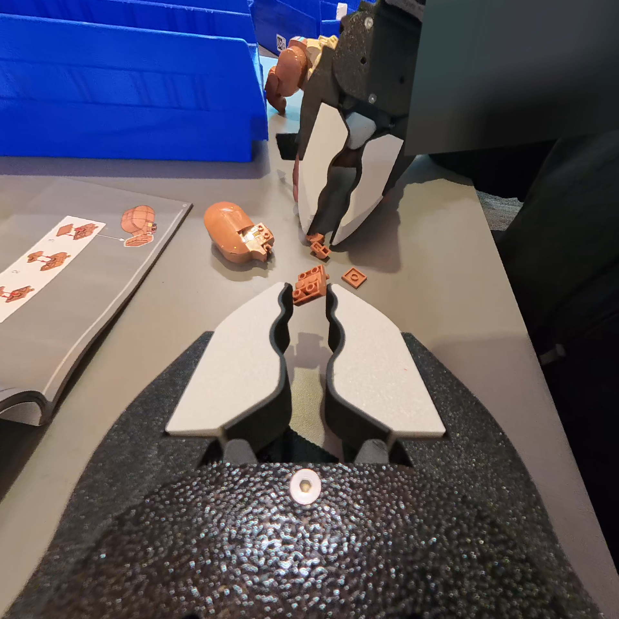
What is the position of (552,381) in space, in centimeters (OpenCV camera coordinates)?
(18.4, 5.5, 19.7)

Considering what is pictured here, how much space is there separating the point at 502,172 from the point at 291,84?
11.10 inches

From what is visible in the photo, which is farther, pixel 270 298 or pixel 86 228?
pixel 86 228

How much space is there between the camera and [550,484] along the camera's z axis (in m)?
0.15

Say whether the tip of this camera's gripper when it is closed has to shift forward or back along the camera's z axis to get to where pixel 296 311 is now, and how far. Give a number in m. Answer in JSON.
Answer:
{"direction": "forward", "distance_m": 0.054}

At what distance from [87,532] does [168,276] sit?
182mm

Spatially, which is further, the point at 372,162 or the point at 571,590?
the point at 372,162

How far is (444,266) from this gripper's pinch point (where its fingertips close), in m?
0.16

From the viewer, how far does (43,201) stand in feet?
0.74

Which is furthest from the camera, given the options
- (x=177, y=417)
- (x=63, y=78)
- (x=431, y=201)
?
(x=431, y=201)

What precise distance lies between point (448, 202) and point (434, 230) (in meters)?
0.06

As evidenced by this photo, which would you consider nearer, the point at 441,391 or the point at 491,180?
the point at 441,391

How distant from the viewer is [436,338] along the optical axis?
197mm

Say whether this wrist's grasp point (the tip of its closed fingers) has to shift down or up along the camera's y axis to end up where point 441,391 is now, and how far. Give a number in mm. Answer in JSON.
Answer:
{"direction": "down", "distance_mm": 34}

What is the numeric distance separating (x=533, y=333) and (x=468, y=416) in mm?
212

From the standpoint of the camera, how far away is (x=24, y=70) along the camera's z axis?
20.0 centimetres

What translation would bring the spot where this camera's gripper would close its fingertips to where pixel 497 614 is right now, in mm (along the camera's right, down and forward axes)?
(27, 53, -107)

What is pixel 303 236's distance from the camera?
0.24 metres

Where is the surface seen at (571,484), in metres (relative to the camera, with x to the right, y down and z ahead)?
(0.155, 0.103, 0.154)

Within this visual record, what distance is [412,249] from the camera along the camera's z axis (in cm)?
24.6

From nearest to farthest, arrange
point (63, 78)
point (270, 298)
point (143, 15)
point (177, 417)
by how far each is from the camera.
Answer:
1. point (177, 417)
2. point (270, 298)
3. point (63, 78)
4. point (143, 15)

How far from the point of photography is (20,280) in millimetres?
181

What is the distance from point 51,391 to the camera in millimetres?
143

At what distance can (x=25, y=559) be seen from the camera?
4.49 inches

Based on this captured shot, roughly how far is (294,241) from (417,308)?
0.12m

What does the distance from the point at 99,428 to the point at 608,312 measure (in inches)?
12.66

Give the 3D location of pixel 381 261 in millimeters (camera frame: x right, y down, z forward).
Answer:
(65, -43, 234)
